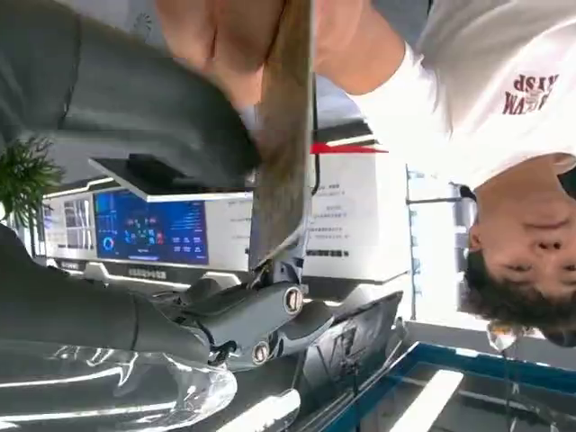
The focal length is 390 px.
Which one is deeper in the image, point (340, 332) or point (436, 28)?
Answer: point (340, 332)
how far between point (530, 79) and point (436, 28)
Measure in centimeters. A rough figure will do. Number only.
Answer: 19
From where this photo was taken, how far away is point (505, 97) in centimeters? A rough figure will do. Number only.
Answer: 71
Next, the distance between point (553, 41) and point (499, 117). Measure in centimeters. A rough figure will do. Number only.
Answer: 13
please estimate depth for point (553, 41)
Measure in centimeters. A rough figure will do. Number only.
Answer: 67
